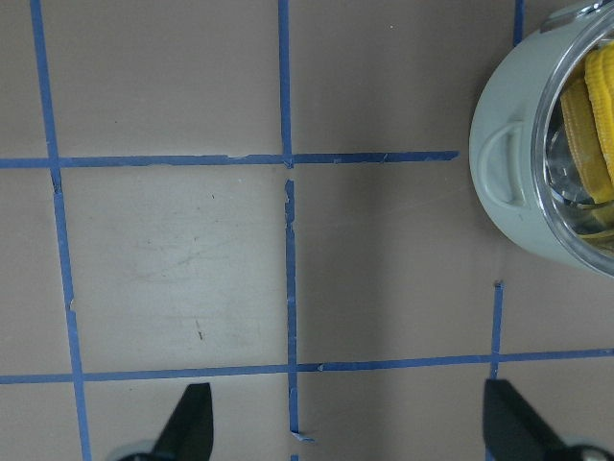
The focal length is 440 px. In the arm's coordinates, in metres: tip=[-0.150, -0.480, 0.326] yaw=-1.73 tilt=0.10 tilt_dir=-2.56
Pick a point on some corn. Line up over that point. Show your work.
Corn: pixel (580, 132)
Spot straight below the gripper: (301, 232)
Gap right in the image ~ 0.281 m
Gap up in the image ~ 0.104 m
Image right, in the arm's axes = (cos(yaw), sin(yaw)) = (cos(-1.73), sin(-1.73)) = (-0.159, -0.987)
Image up, in the arm's axes = (-sin(yaw), cos(yaw)) = (0.987, -0.159)
Move = gap right * image right + gap up * image up = 0.281 * (-0.159, -0.987) + 0.104 * (0.987, -0.159) = (0.058, -0.294) m
Target = tip + move = (-0.150, -0.480) + (0.058, -0.294) = (-0.092, -0.774) m
Distance to move = sqrt(0.058**2 + (-0.294)**2) = 0.300 m
Already lined up (within 0.02 m)? 0.300 >= 0.02, so no
